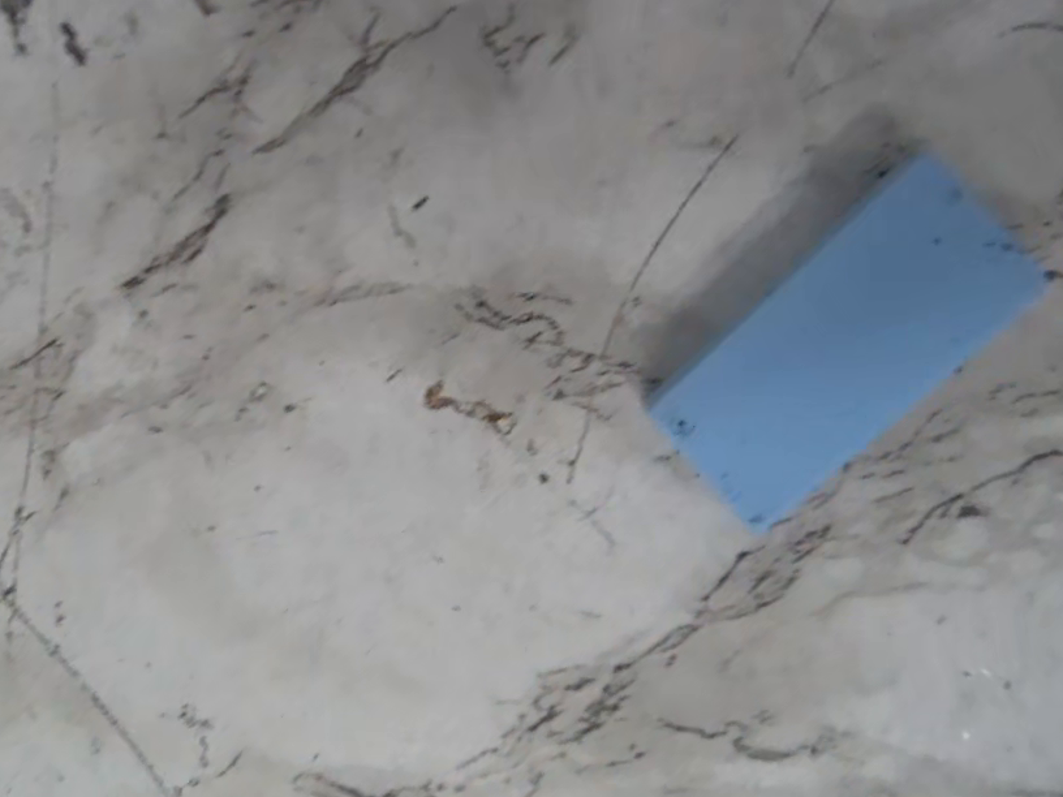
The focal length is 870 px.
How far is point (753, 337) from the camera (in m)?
0.150
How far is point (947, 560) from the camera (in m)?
0.162
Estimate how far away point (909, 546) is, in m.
0.163
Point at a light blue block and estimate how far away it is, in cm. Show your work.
Pixel: (850, 344)
Endpoints: (783, 277), (909, 411)
Span in the image = √((909 − 783)² + (411 − 277)²) = 184 px
True span ≈ 3.0 cm
Depth = focal length × true span / span in the image = 870 × 3.0 / 184 = 14.2 cm
